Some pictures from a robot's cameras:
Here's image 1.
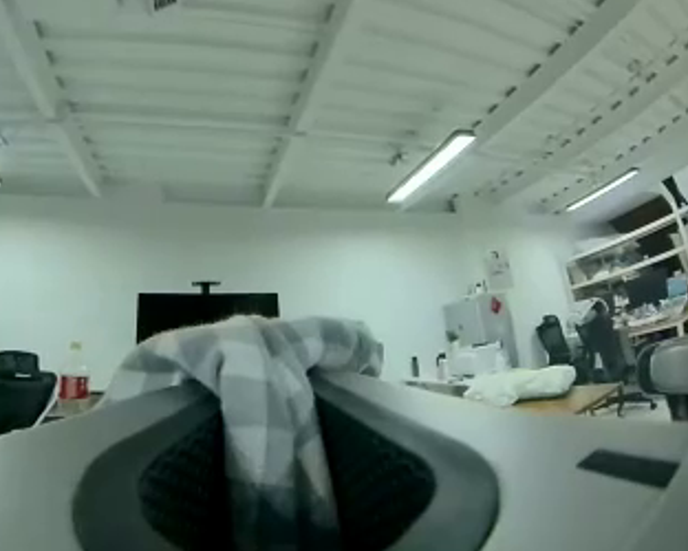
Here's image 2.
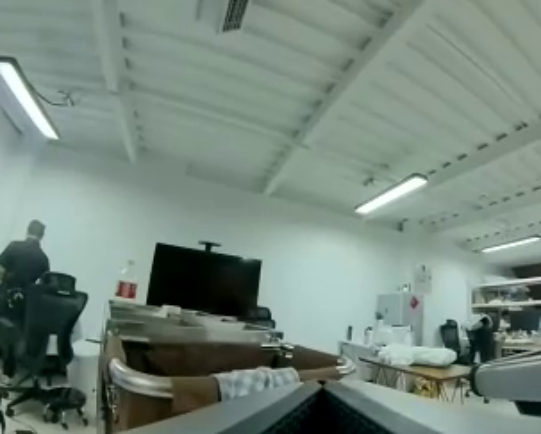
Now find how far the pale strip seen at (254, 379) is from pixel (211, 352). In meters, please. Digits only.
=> 0.30
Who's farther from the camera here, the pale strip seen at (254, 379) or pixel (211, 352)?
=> pixel (211, 352)
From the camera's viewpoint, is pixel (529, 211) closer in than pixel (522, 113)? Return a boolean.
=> false
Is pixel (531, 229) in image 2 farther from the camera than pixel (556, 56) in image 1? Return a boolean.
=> true
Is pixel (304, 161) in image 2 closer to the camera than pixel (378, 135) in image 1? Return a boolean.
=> false
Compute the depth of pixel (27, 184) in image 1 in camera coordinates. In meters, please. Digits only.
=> 2.46
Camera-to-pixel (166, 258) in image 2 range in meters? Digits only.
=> 2.93
